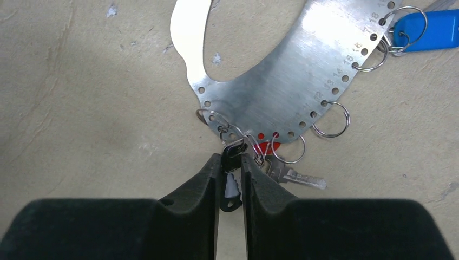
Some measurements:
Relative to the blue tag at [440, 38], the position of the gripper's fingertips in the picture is lower.
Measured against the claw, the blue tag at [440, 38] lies right.
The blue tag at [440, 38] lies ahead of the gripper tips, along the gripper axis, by 0.052 m.
